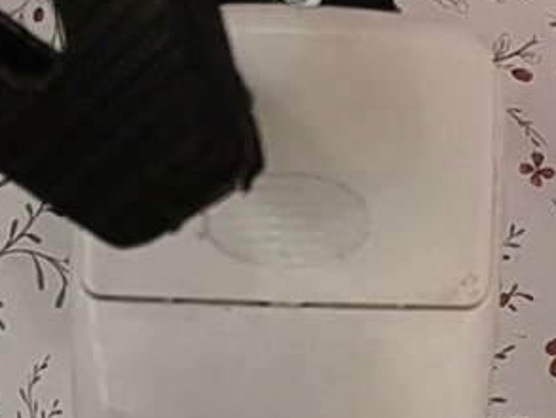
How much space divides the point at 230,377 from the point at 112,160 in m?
0.034

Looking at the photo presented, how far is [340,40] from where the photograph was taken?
72mm

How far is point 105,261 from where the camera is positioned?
73 millimetres

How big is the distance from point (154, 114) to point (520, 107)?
21.2cm

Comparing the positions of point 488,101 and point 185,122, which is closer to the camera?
point 185,122

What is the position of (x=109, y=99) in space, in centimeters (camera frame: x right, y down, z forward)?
(-1.2, -0.8, 4.6)

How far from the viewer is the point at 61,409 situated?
0.220 m

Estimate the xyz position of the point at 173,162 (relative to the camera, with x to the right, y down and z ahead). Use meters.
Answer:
(-0.008, -0.003, 0.047)

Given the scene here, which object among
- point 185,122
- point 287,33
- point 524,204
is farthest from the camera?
point 524,204

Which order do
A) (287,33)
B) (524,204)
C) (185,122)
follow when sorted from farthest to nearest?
(524,204) > (287,33) > (185,122)

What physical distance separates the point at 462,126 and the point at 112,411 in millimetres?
53

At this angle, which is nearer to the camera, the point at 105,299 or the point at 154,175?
the point at 154,175

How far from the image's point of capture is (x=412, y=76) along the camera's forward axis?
0.072 meters

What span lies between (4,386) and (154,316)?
18.5 cm

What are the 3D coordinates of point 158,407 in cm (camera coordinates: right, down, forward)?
(-1.4, 2.3, 7.3)

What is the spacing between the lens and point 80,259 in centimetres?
7.3

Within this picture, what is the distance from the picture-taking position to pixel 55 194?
0.166ft

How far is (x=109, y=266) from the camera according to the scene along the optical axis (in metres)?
0.073

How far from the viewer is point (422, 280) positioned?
7.2 centimetres

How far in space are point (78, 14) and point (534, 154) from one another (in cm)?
21.1

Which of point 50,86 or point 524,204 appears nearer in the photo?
point 50,86

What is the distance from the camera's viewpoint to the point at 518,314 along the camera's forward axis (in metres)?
0.210

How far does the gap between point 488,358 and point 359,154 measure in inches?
1.15
